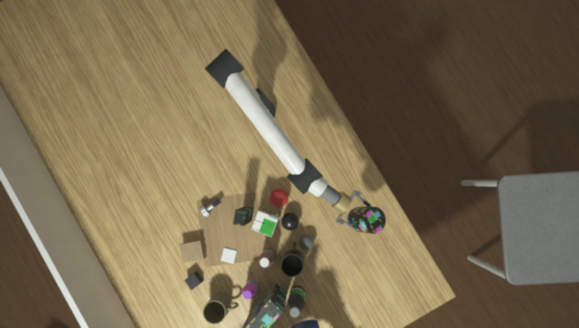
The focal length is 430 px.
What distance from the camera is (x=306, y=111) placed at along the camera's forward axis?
5.289ft

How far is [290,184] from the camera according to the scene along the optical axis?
1.605 meters

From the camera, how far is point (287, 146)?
4.254 ft

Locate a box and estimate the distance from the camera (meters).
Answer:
[265,222], 1.472 meters

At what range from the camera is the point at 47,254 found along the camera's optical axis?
4.566 ft

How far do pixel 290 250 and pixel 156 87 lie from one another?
0.804 m

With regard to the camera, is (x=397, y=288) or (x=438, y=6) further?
(x=438, y=6)

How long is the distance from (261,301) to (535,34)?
1903 millimetres

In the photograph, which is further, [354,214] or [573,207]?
[573,207]

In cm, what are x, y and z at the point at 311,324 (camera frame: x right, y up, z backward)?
(7.1, -52.7, -140.5)

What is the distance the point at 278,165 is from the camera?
161.0 centimetres

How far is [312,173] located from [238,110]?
0.475 m

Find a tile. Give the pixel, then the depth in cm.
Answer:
(229,255), 160.1 cm

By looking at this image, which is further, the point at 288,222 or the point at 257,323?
the point at 288,222

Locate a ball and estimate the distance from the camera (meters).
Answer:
[306,242], 1.537 meters

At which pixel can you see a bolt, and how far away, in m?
(209, 208), 1.584 m

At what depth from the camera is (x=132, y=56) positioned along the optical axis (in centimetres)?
165.9

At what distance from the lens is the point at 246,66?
163.2cm

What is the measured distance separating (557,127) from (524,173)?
286mm

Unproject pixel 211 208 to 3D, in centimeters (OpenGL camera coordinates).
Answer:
(-29.0, -16.3, -158.5)

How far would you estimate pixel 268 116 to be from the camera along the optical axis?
4.191 feet
